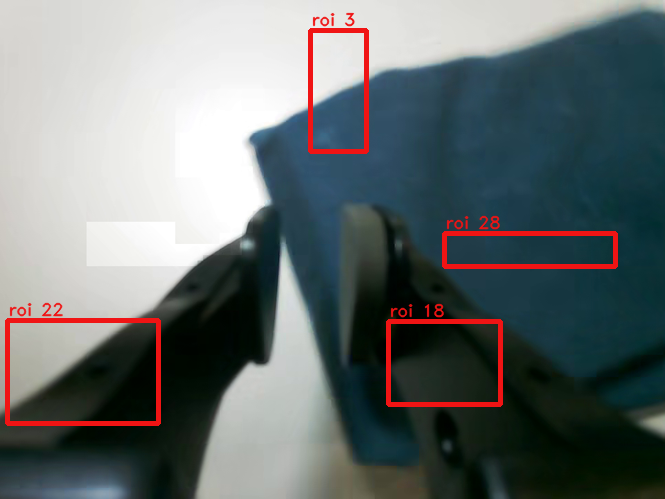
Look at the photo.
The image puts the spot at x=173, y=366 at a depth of 68mm.
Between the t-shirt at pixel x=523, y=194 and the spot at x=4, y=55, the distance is 311mm.
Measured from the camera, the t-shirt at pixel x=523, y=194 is 175mm away.
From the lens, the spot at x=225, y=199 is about 183mm away.
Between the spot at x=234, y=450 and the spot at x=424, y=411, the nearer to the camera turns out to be the spot at x=424, y=411.
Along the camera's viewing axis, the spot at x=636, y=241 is 169mm out.
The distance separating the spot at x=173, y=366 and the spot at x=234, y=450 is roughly 105mm.
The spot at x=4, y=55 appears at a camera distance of 224mm.
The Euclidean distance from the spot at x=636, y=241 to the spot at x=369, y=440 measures 144mm.
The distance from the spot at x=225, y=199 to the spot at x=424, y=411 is 136mm.
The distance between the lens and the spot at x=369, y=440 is 151mm.
